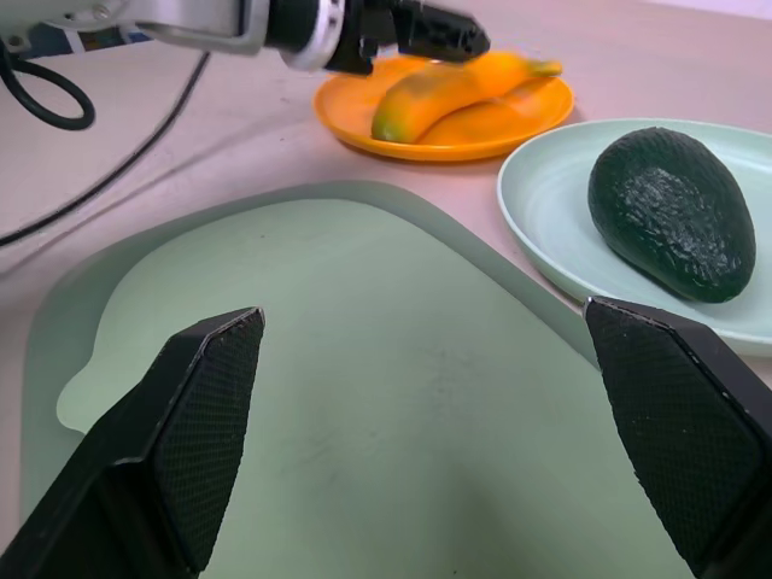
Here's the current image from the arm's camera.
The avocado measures 8.4 cm across.
